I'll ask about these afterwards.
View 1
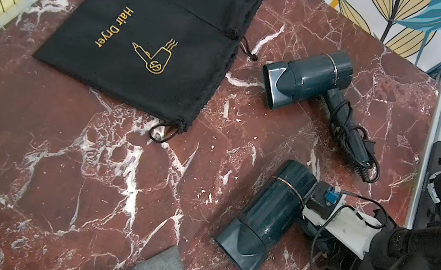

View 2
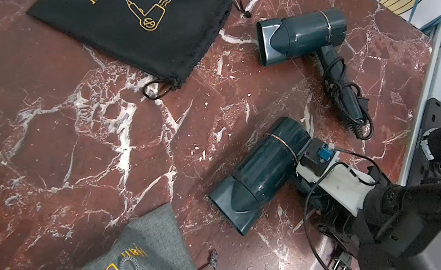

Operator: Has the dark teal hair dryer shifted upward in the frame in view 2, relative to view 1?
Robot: Yes.
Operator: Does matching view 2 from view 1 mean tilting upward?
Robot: No.
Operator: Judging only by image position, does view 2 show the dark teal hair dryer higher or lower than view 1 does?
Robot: Higher.
